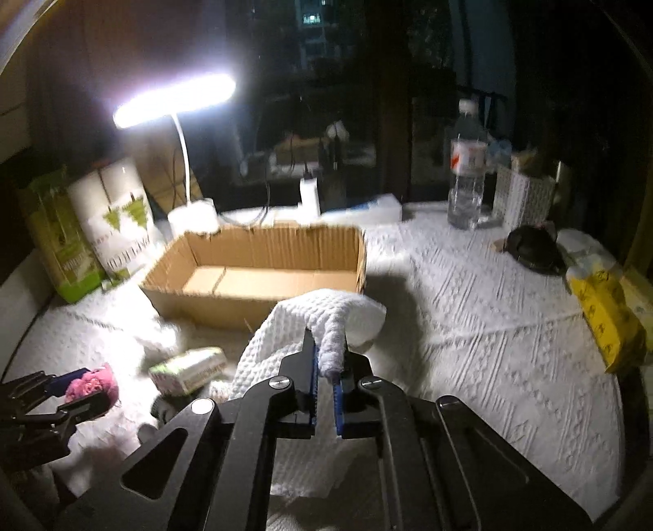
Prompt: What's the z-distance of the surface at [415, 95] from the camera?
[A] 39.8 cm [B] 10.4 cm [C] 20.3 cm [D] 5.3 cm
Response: A

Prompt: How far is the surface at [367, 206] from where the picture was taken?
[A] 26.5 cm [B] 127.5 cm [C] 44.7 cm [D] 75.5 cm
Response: C

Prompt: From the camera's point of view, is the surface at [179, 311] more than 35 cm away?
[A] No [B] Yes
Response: A

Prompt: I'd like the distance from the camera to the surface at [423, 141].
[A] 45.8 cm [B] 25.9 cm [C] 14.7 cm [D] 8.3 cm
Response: A

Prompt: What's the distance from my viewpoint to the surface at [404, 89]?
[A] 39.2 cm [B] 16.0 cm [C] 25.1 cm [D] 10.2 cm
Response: A

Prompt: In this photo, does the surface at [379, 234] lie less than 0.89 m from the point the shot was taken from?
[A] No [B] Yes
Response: B

